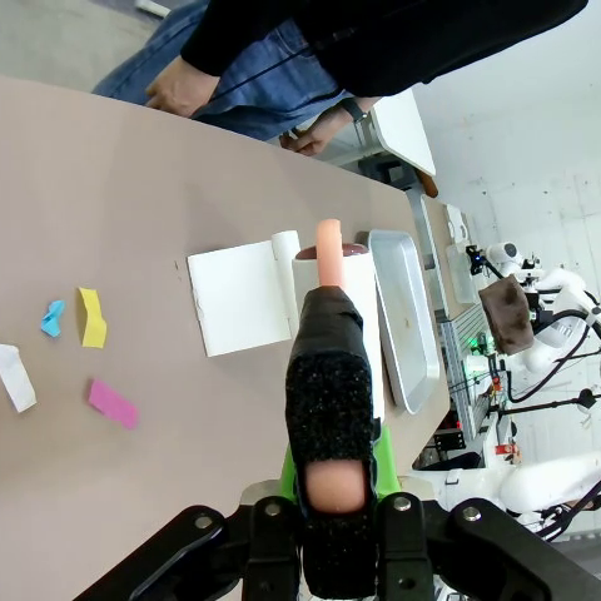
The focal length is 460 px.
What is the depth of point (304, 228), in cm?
65.8
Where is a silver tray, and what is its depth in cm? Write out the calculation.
Location: (411, 353)
Edge pixels: (385, 230), (422, 406)
Span in the image = sqrt((422 - 385)^2 + (406 - 230)^2) = 180 px
Real span ≈ 36.2 cm
Distance from the camera = focal length * real span / span in the image = 460 * 36.2 / 180 = 92.5 cm
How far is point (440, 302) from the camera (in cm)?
201.1
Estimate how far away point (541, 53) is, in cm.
256.2
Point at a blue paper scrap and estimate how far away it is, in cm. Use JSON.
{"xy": [49, 324], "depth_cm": 30.1}
